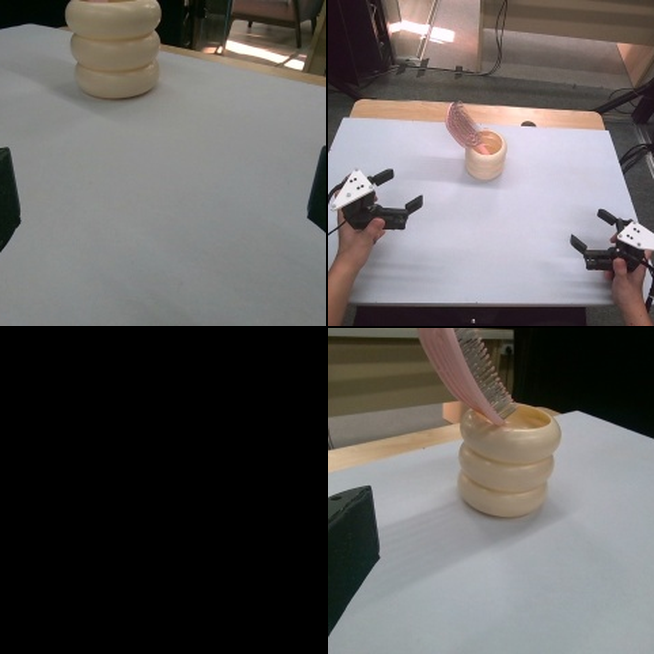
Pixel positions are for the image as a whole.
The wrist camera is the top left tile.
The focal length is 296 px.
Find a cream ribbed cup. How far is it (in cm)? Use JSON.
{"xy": [114, 46], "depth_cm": 30.2}
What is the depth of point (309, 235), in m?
0.178
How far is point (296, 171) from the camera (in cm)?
22.9
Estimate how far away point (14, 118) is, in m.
0.304
